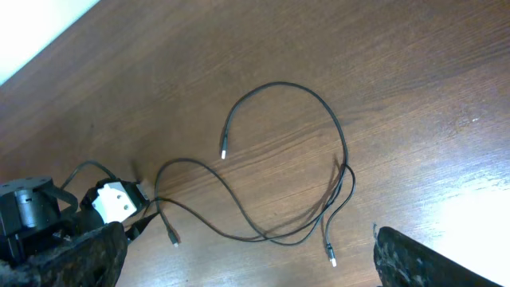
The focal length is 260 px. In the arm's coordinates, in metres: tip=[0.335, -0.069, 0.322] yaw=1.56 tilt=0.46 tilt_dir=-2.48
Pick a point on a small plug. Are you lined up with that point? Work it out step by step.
Small plug: pixel (328, 246)
Going straight down, the gripper lands at: (315, 149)
Offset right in the image ≈ 0.025 m
Offset up in the image ≈ -0.157 m
Image right, in the arm's axes = (cos(yaw), sin(yaw)) = (cos(1.56), sin(1.56)) = (0.011, 1.000)
Image up, in the arm's axes = (-sin(yaw), cos(yaw)) = (-1.000, 0.011)
Move = offset right × image right + offset up × image up = 0.025 × (0.011, 1.000) + (-0.157) × (-1.000, 0.011) = (0.157, 0.023) m
Target = tip + move = (0.335, -0.069) + (0.157, 0.023) = (0.492, -0.046) m
Distance to move = √(0.157² + 0.023²) = 0.159 m
Lined up (within 0.02 m)? 0.159 ≥ 0.02, so no
